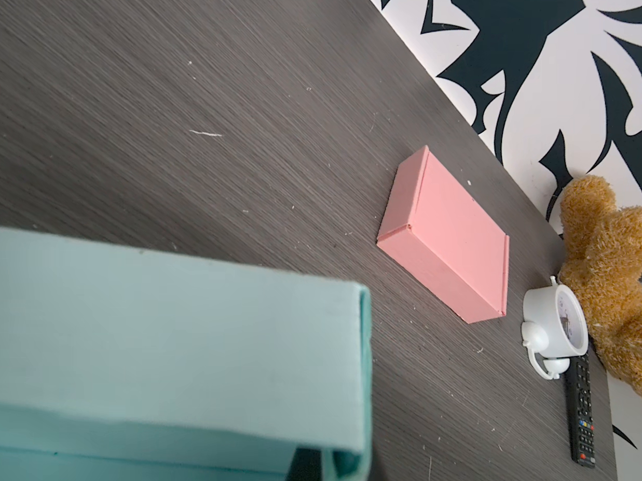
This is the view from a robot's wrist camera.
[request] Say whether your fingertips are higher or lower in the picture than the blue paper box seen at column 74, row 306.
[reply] lower
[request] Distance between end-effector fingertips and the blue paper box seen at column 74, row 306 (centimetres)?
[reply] 7.0 cm
